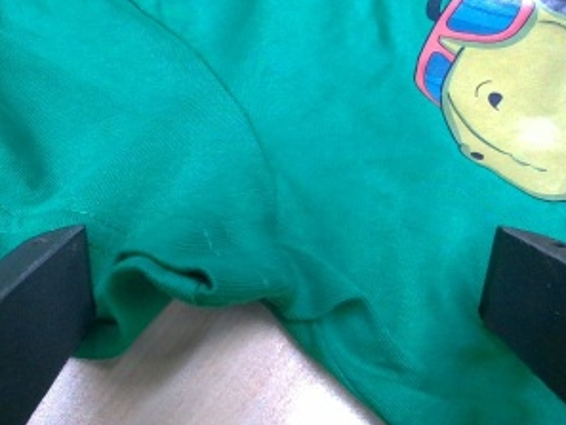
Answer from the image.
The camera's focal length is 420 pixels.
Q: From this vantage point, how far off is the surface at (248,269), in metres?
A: The surface at (248,269) sits about 0.085 m away.
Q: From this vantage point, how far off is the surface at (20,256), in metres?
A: The surface at (20,256) sits about 0.066 m away.
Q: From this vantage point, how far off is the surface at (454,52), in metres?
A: The surface at (454,52) sits about 0.140 m away.
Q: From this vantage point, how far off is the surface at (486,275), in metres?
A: The surface at (486,275) sits about 0.086 m away.
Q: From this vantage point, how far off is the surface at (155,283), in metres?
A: The surface at (155,283) sits about 0.079 m away.
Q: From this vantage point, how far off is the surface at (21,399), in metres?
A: The surface at (21,399) sits about 0.059 m away.
